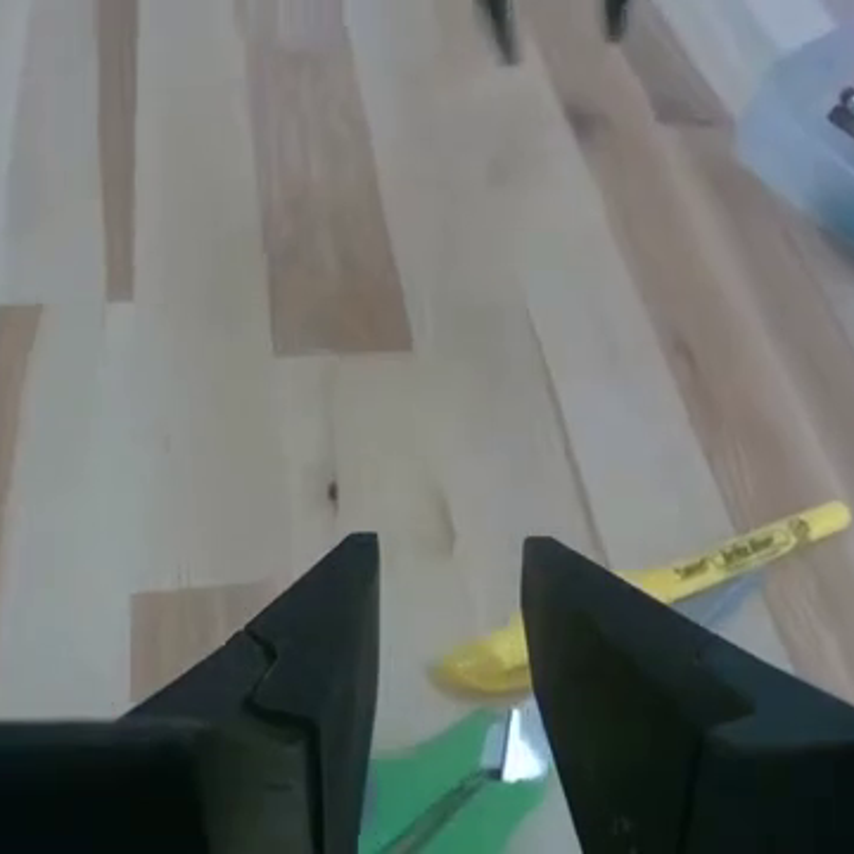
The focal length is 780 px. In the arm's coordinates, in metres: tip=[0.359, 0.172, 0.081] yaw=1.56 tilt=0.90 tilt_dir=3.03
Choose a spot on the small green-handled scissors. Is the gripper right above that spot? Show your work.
Small green-handled scissors: at (449, 784)
Where the gripper would land: (368, 706)
Error right in the picture ≈ 0.018 m
Error up in the picture ≈ -0.019 m
Picture right, in the arm's axes = (cos(yaw), sin(yaw)) = (cos(1.56), sin(1.56)) = (0.011, 1.000)
Picture up, in the arm's axes = (-sin(yaw), cos(yaw)) = (-1.000, 0.011)
Move = error right * picture right + error up * picture up = 0.018 * (0.011, 1.000) + (-0.019) * (-1.000, 0.011) = (0.019, 0.018) m
New position = tip + move = (0.359, 0.172) + (0.019, 0.018) = (0.378, 0.190) m
Distance to move = sqrt(0.019^2 + 0.018^2) = 0.026 m
Lined up (within 0.02 m)? 0.026 >= 0.02, so no
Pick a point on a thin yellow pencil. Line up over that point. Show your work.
Thin yellow pencil: at (734, 563)
Where the gripper would land: (368, 706)
Error right in the picture ≈ 0.106 m
Error up in the picture ≈ 0.042 m
Picture right, in the arm's axes = (cos(yaw), sin(yaw)) = (cos(1.56), sin(1.56)) = (0.011, 1.000)
Picture up, in the arm's axes = (-sin(yaw), cos(yaw)) = (-1.000, 0.011)
Move = error right * picture right + error up * picture up = 0.106 * (0.011, 1.000) + 0.042 * (-1.000, 0.011) = (-0.041, 0.106) m
New position = tip + move = (0.359, 0.172) + (-0.041, 0.106) = (0.318, 0.278) m
Distance to move = sqrt((-0.041)^2 + 0.106^2) = 0.114 m
Lined up to begin with (within 0.02 m)? 0.114 >= 0.02, so no
